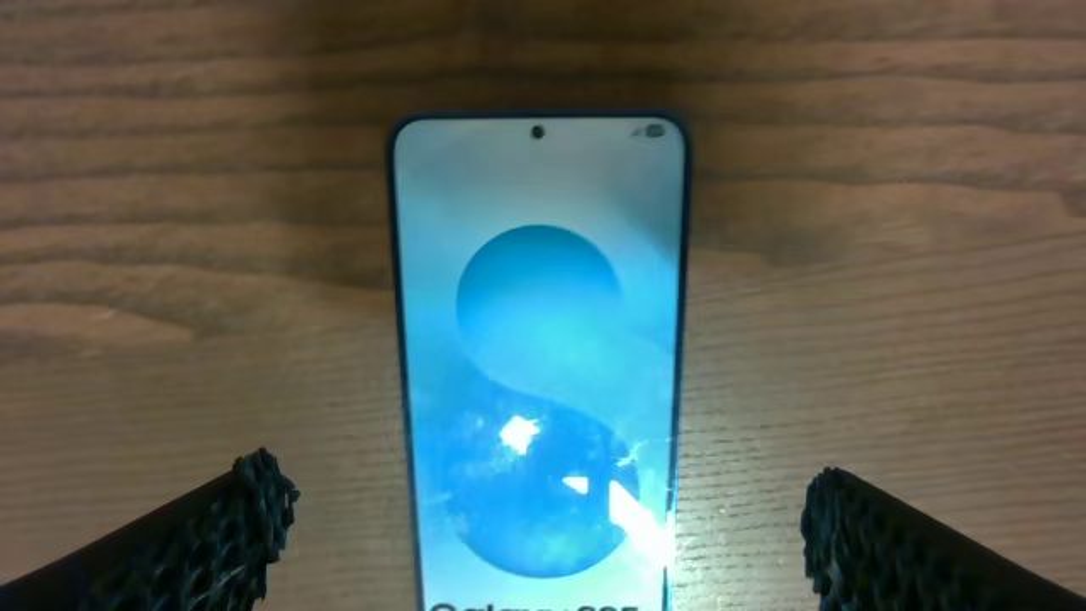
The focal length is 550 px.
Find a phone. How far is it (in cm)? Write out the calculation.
Position in the image: (540, 197)
Opposite edges: (401, 361), (679, 361)
Size in pixels = 679 - 401 = 278 px
Real size ≈ 7.4 cm
Depth = focal length * real size / size in pixels = 550 * 7.4 / 278 = 14.6 cm
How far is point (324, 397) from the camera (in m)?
0.158
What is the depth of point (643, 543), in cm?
15.8
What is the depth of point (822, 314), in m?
0.152
